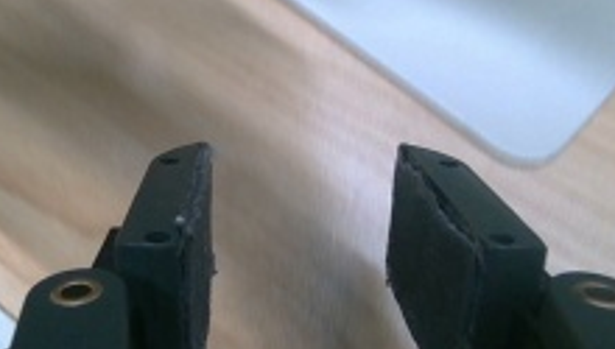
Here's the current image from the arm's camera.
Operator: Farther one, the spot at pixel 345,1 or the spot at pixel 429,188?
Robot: That would be the spot at pixel 345,1.
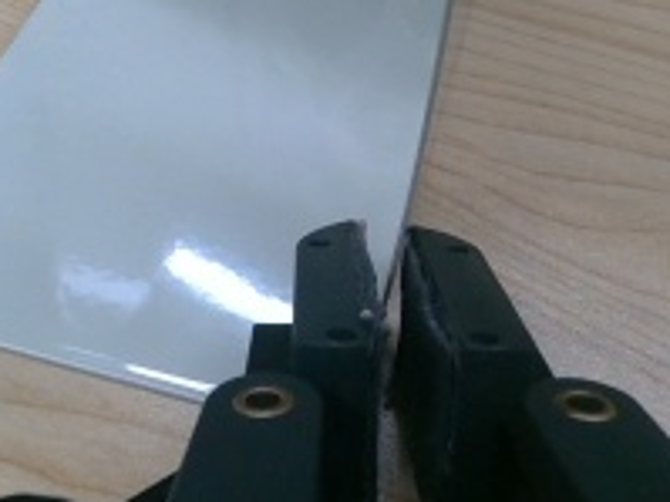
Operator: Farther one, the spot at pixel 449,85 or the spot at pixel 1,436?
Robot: That would be the spot at pixel 449,85.
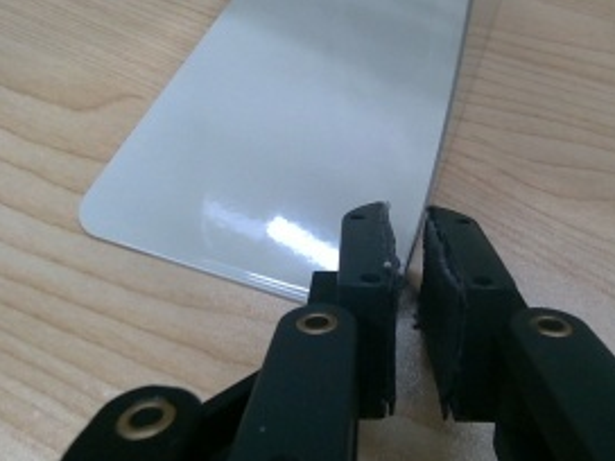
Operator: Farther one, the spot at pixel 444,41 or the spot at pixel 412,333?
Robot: That would be the spot at pixel 444,41.
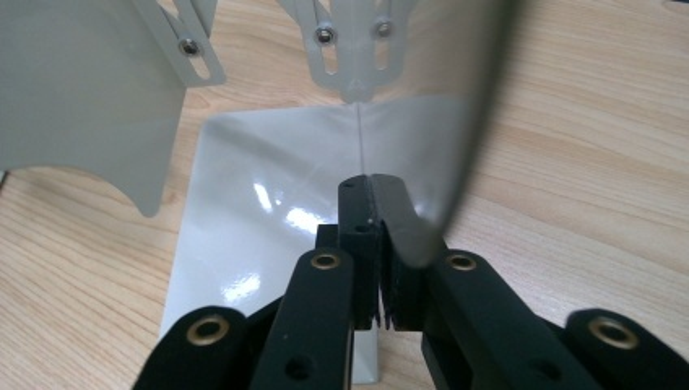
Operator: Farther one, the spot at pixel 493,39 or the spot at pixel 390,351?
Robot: That would be the spot at pixel 493,39.
